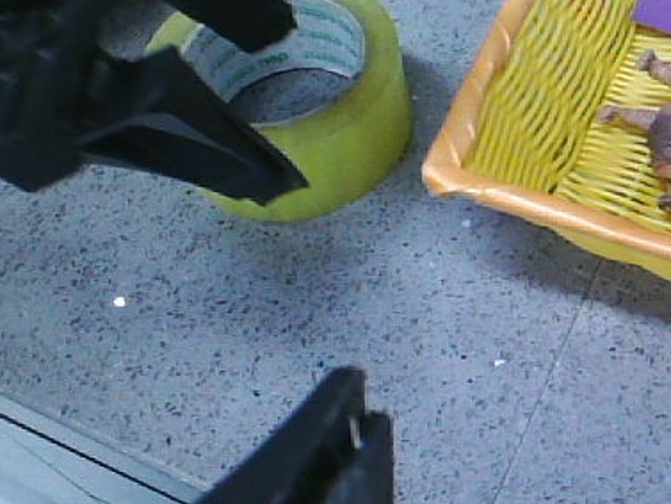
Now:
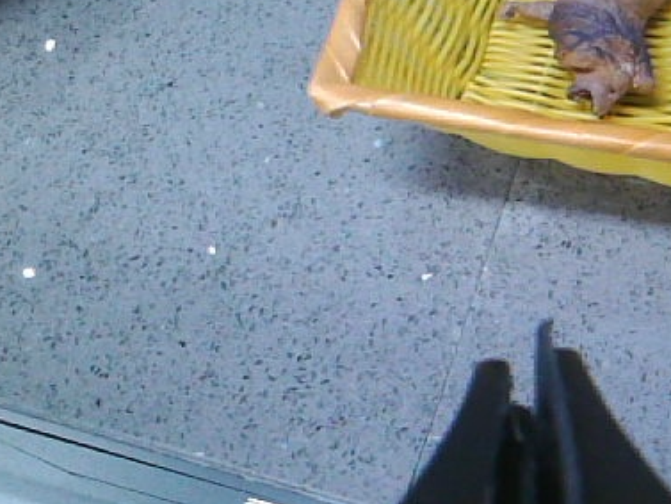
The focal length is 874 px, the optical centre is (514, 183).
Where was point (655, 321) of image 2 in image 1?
out of view
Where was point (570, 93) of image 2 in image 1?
[661, 203]
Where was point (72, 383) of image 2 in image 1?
[145, 417]
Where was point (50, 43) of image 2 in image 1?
hidden
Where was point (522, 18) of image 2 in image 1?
[621, 123]
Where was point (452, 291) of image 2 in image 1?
[523, 381]
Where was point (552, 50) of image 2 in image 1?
[647, 158]
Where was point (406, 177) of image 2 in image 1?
[490, 260]
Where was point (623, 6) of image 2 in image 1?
out of view
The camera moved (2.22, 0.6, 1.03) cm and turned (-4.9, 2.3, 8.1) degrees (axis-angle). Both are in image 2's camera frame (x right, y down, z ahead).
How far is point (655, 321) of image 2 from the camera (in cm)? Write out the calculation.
Match in image 1: out of view, so can't triangulate
Estimated depth ≈ 32.7 cm
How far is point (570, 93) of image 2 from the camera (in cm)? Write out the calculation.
Match in image 1: (661, 203)
Lens distortion: small
Corrected for the turn = (661, 203) rotated by (4.9, -2.3, -8.1) degrees = (622, 110)
Parallax in x = 622 - 570 = 52 px
Pixels from centre = 622 - 514 = 108 px
Depth = (focal length * move right - pixels from centre * move ahead) / parallax = (874 * 2.22 - 108 * 1.03) / 52 = (1940.28 - 111.24) / 52 = 1829.04 / 52 = 35.2 cm
